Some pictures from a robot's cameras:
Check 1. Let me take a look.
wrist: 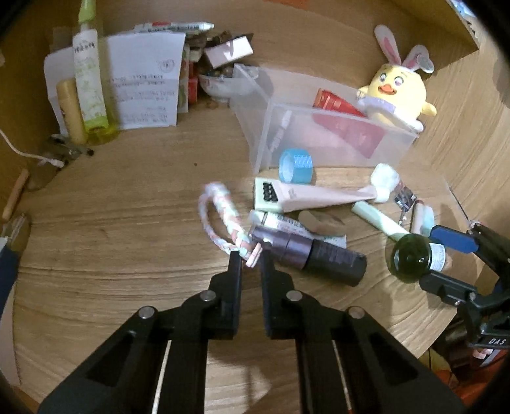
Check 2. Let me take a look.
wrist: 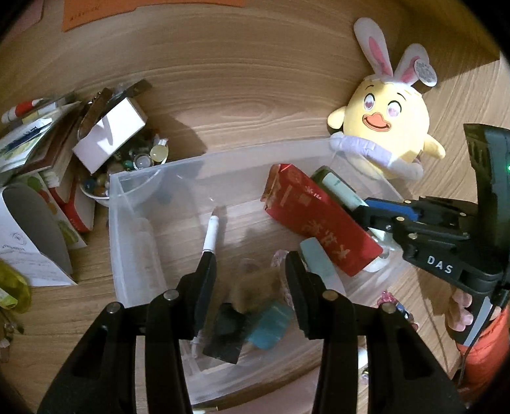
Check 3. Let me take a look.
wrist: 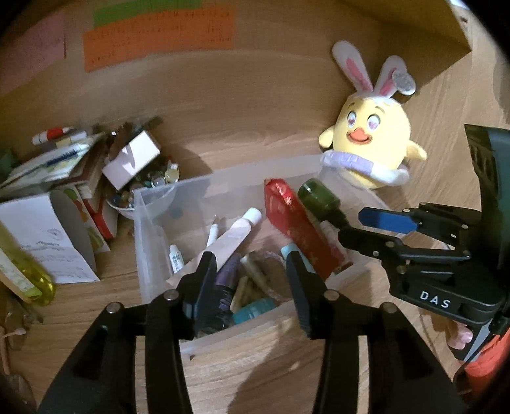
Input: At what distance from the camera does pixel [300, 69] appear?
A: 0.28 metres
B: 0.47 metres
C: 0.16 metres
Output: A
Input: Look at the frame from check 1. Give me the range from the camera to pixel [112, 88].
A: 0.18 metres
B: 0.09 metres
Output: A
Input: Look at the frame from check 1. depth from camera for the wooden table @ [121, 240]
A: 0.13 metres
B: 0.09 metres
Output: A
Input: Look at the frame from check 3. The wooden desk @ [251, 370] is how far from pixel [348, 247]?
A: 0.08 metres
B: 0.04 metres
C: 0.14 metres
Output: C
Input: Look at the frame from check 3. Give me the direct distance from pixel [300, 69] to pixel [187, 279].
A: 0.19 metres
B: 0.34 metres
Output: B
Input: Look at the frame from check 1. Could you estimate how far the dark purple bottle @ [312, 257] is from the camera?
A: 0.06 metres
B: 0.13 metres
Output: B
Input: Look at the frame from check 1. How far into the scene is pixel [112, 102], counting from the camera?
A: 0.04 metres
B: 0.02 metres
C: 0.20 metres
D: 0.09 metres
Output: C
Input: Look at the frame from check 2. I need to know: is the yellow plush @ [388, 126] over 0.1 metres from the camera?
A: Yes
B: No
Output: A
